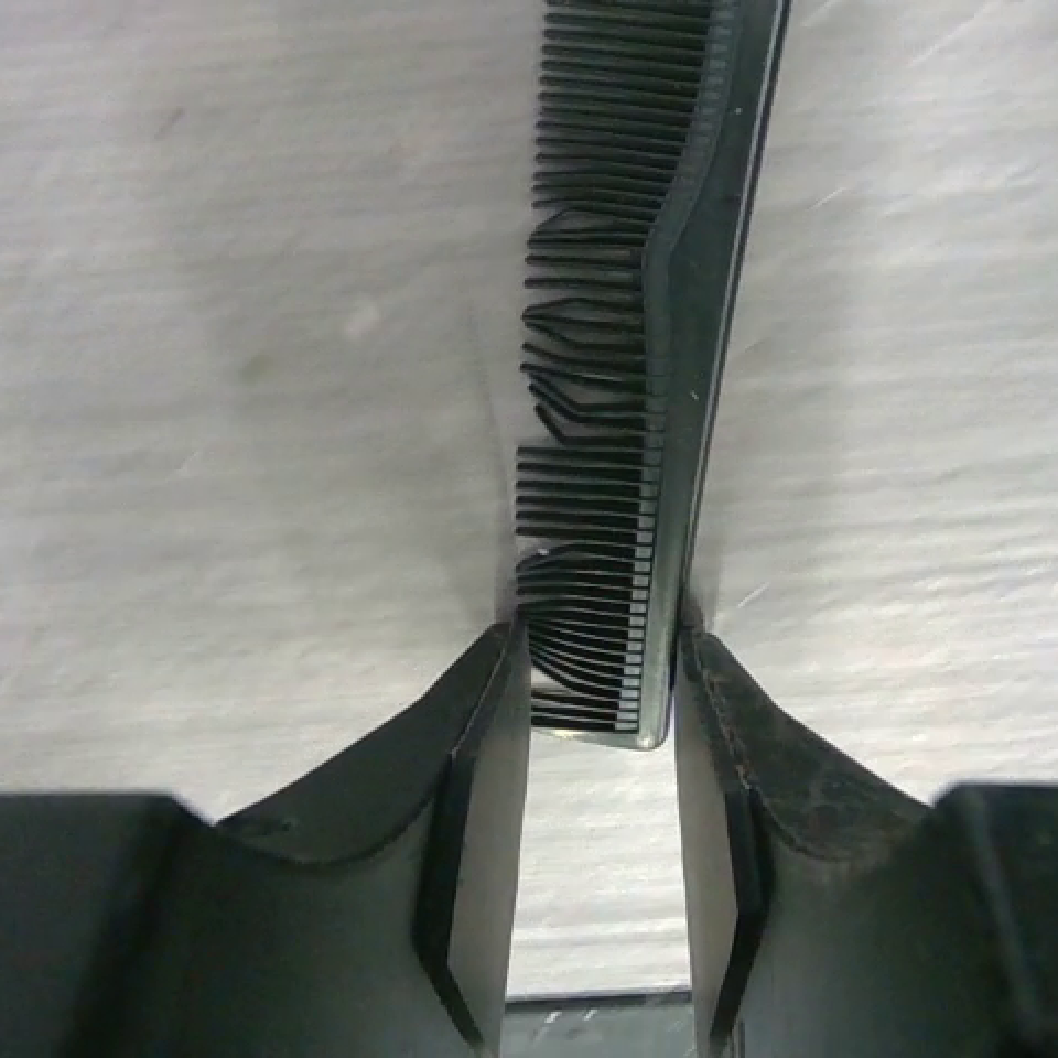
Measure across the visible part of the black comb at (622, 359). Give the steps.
Actual size ≈ 2.4 cm
Endpoints: (524, 343), (718, 375)
Apparent size = sqrt((718 - 524)^2 + (375 - 343)^2) = 197 px
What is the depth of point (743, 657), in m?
0.155
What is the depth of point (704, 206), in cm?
10.6
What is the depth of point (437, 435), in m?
0.127
